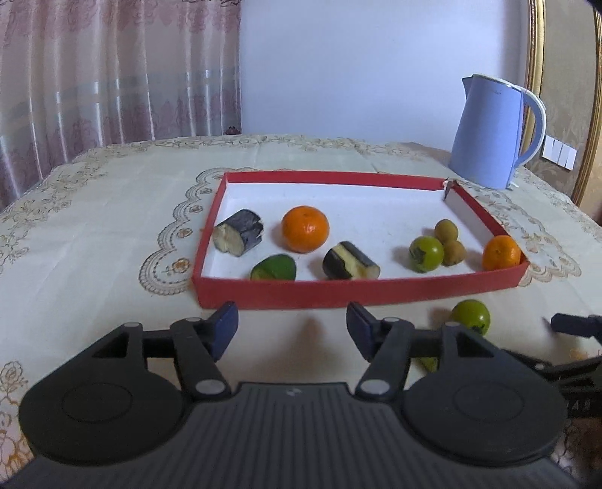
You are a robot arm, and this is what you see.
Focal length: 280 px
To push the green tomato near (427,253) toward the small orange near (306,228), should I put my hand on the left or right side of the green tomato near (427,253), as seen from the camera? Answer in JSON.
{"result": "right"}

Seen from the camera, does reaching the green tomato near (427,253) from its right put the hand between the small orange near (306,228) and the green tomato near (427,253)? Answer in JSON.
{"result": "no"}

